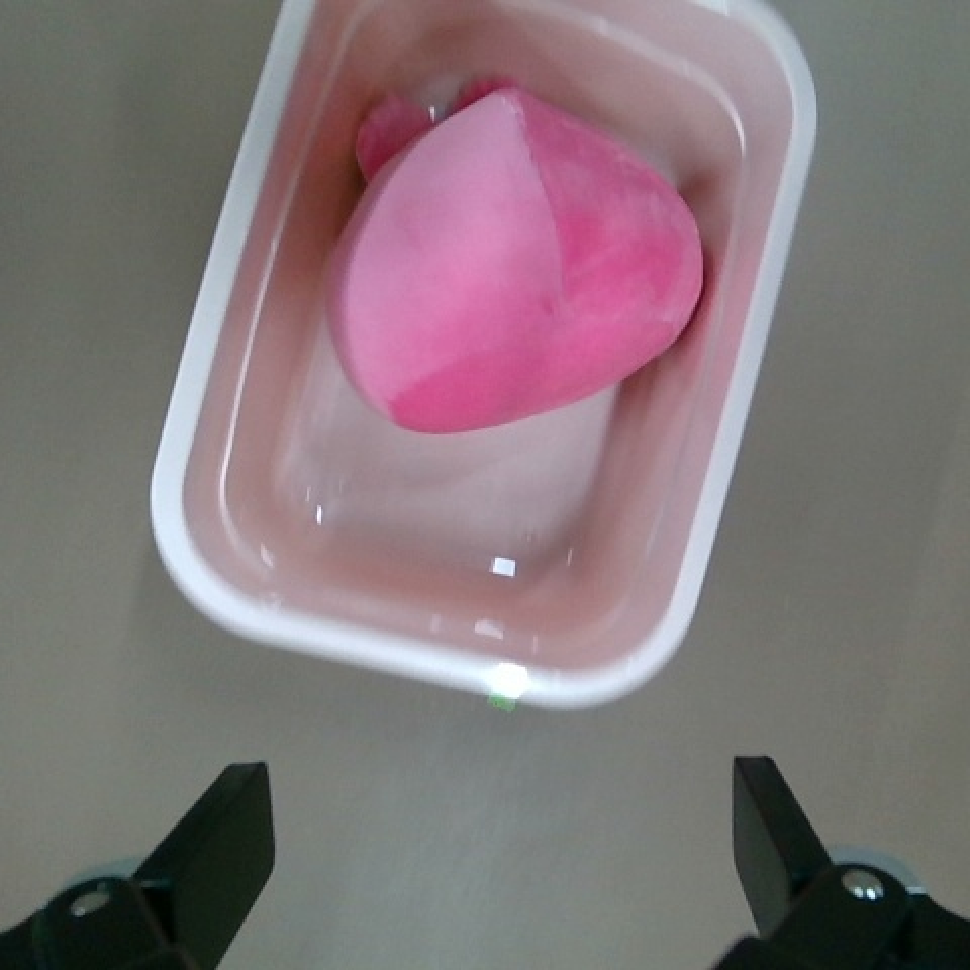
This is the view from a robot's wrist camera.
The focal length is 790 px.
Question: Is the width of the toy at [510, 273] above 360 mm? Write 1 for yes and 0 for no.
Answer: 0

